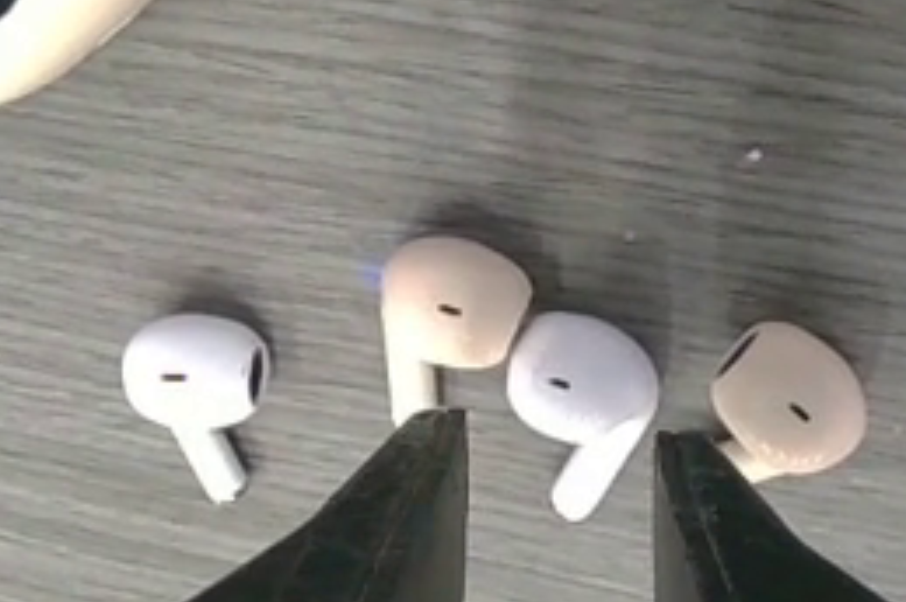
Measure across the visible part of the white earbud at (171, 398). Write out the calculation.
Real size ≈ 1.6 cm
Endpoints: (123, 387), (246, 416)
Apparent size = √((246 - 123)² + (416 - 387)²) = 126 px
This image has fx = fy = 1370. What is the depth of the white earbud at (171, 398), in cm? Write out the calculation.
Distance from the camera = focal length × real size / apparent size = 1370 × 1.6 / 126 = 17.4 cm
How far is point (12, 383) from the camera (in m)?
0.20
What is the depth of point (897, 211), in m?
0.15
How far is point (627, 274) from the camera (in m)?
0.16
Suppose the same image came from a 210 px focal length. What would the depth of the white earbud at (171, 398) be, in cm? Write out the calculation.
Distance from the camera = focal length × real size / apparent size = 210 × 1.6 / 126 = 2.7 cm
